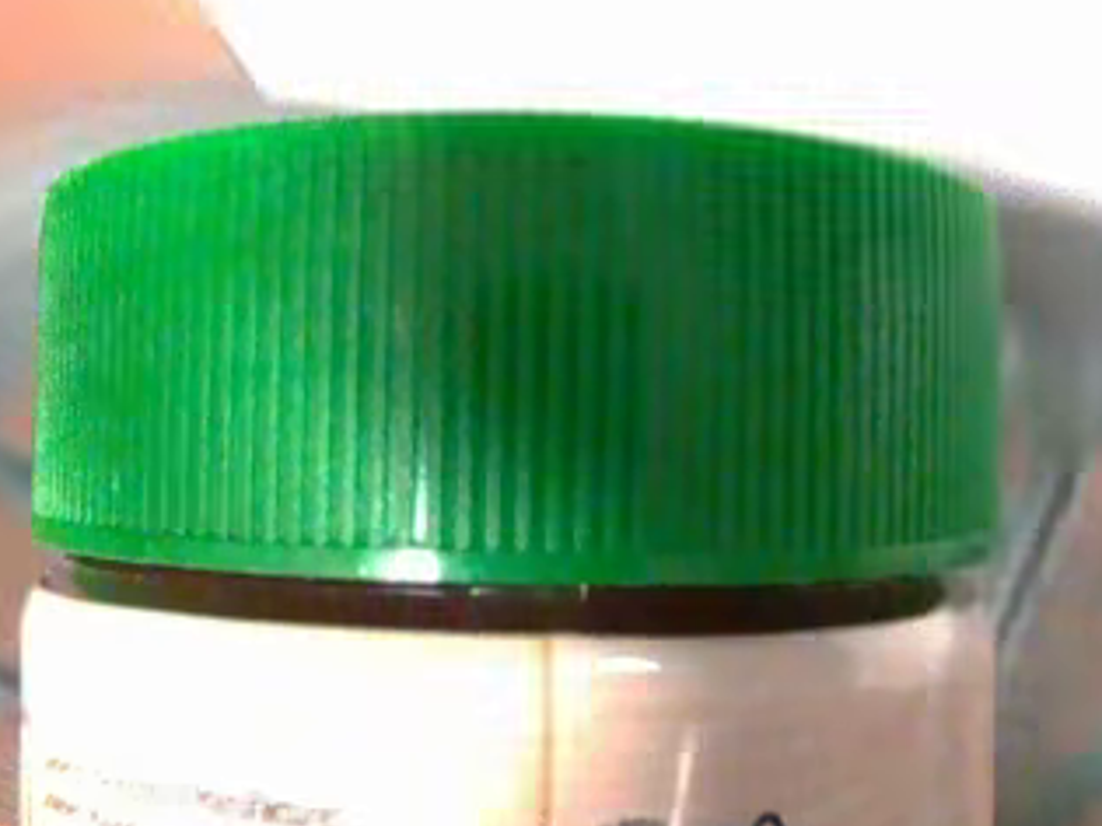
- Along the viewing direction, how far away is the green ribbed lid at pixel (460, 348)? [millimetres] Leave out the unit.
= 62
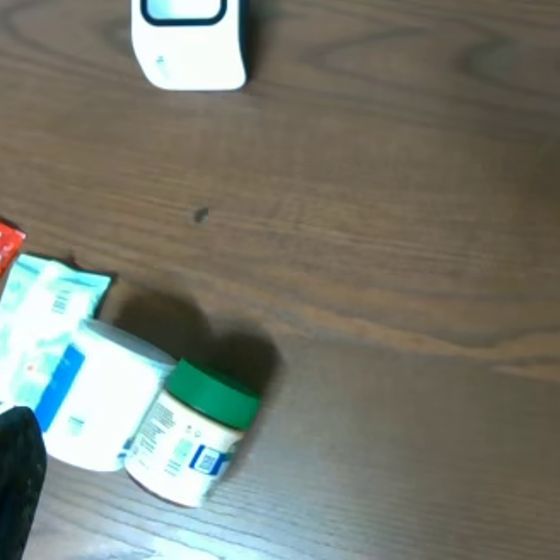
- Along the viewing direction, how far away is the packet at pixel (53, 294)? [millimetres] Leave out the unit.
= 442
